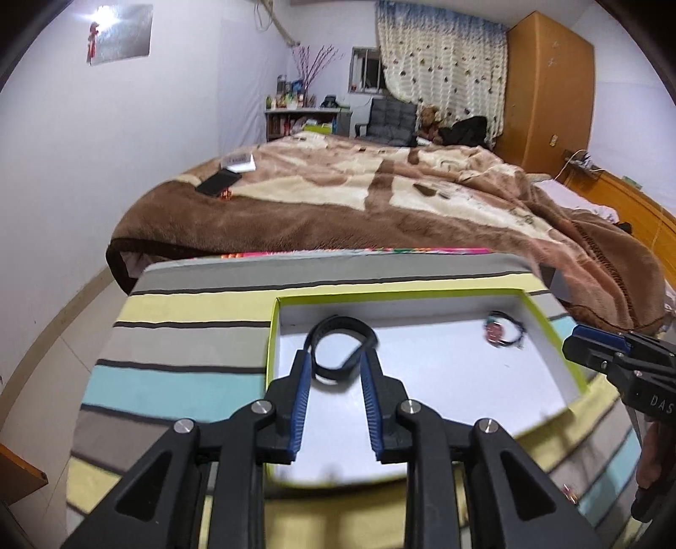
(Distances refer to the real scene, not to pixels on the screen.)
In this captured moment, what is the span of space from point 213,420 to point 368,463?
0.374 ft

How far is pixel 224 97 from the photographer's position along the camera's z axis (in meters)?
1.406

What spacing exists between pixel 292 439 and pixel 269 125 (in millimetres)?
2678

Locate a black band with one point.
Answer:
(338, 351)

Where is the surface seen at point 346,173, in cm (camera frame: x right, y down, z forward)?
(4.0, -38.5, 80.0)

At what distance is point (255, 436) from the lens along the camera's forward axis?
66 mm

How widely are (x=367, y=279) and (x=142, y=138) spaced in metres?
1.484

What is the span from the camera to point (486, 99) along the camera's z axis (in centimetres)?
159.2

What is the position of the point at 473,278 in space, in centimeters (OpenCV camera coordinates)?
(18.6, -1.5, 31.2)

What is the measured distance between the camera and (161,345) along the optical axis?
0.667ft

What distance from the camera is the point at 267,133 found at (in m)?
2.136

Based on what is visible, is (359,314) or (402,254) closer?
(359,314)

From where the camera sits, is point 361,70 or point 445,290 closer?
point 445,290

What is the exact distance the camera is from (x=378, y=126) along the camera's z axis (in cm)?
205.3

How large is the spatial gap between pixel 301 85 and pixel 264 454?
291.4 centimetres

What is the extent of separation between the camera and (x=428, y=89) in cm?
176.8

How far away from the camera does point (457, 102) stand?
5.795 ft

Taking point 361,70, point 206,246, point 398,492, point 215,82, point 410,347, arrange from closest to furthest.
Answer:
1. point 398,492
2. point 410,347
3. point 206,246
4. point 215,82
5. point 361,70
